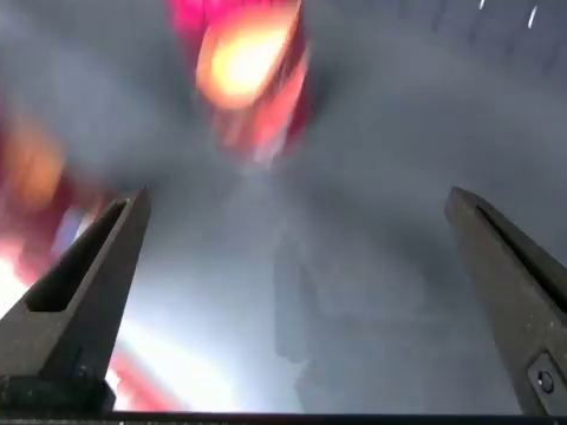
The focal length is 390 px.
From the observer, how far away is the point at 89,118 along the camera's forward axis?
0.267m

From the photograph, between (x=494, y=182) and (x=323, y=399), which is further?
(x=494, y=182)

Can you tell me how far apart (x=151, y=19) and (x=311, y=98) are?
0.499ft

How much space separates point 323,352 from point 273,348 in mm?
25

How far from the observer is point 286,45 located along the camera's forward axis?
0.166m

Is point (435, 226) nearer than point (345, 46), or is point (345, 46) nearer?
point (435, 226)

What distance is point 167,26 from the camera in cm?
29.8

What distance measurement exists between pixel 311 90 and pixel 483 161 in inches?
4.48

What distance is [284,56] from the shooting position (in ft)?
0.560

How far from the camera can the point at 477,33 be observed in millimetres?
263

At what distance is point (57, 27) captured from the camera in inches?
12.15

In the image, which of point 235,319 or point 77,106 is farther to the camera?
point 77,106

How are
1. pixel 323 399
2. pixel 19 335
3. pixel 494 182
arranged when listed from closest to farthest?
pixel 19 335, pixel 323 399, pixel 494 182

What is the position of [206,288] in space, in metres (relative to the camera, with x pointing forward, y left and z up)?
(0.210, 0.042, -0.042)

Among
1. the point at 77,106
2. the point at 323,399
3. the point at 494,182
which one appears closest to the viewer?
the point at 323,399

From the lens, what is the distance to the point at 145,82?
277mm

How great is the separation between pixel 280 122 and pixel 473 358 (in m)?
0.154

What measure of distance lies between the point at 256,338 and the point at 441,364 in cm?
8.9

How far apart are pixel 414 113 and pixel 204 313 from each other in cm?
17.4

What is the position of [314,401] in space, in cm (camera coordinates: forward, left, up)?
(18.4, -1.5, -9.0)

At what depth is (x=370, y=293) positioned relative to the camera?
0.204 meters

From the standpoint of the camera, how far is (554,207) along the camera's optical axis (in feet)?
0.712

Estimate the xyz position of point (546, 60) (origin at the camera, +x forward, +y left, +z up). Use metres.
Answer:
(0.253, -0.166, 0.096)
